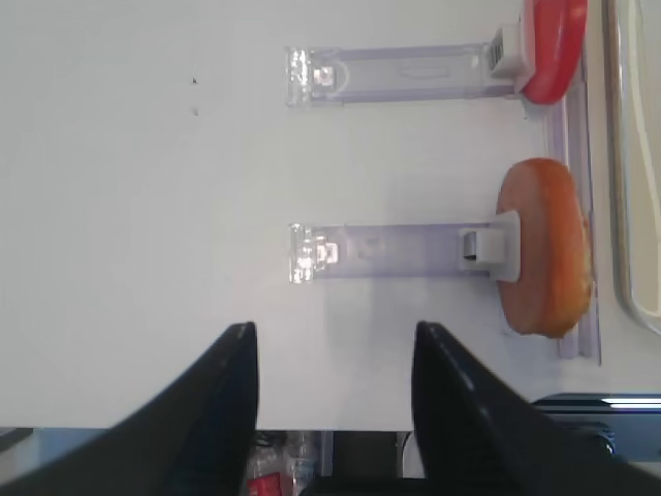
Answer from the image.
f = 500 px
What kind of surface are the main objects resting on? A plain white tabletop
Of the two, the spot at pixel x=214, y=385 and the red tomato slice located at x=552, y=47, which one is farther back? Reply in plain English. The red tomato slice located at x=552, y=47 is the farther one.
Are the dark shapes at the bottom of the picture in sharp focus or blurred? They are blurred and out of focus.
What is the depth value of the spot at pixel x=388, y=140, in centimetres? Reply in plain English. The camera is 32.5 cm from the spot at pixel x=388, y=140.
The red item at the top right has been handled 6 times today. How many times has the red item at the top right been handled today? It has been handled 6 times today.
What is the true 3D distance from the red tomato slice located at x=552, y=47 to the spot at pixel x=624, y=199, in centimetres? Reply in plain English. Estimated: 11.1 cm.
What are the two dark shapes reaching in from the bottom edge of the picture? Gripper fingers
